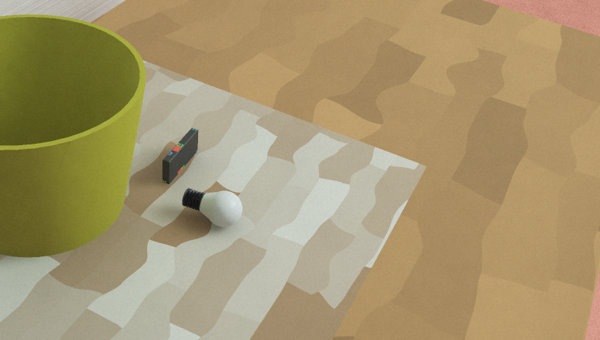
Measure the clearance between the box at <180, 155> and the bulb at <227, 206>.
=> 3.1 cm
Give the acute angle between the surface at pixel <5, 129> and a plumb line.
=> 10°
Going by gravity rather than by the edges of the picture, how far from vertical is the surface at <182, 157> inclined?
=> 0°
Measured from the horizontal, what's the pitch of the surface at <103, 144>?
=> 82°
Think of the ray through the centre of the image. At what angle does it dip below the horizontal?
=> 40°
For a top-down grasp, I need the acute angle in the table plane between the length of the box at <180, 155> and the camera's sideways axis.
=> 68°
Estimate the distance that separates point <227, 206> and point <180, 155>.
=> 8.6 cm
